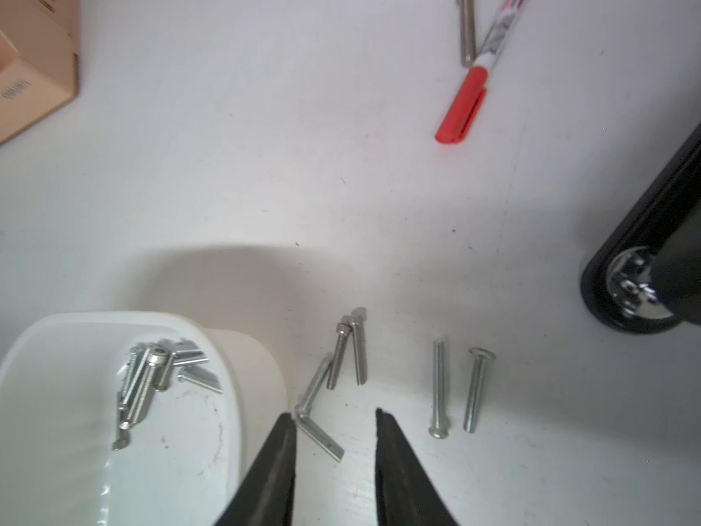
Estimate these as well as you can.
true distance the surface at (581, 485) to the surface at (454, 119)	169 millimeters
the surface at (297, 481) z-depth	161 millimeters
farther from lens, the surface at (305, 186) or the surface at (581, 485)	the surface at (305, 186)
